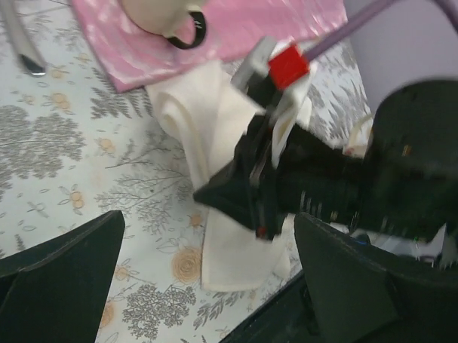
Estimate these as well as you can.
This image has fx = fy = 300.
Q: How far apart sideways are the gripper tips and the pink placemat at (136, 58), and in what direction, in m? Reply in plain English.
A: With respect to the gripper tips, the lateral displacement of the pink placemat at (136, 58) is 0.079 m to the left.
Q: How far must the arm move sideways so the gripper is aligned with the knife at (29, 56), in m? Reply in plain English.
A: Measured sideways from the fingers, the position of the knife at (29, 56) is 0.168 m to the left.
Q: how much to nudge the hand left or right for the napkin at (200, 109)
(Unit: m) Reply in plain English.
A: Centering the tool tip on the napkin at (200, 109) calls for a sideways translation of 0.010 m to the left.
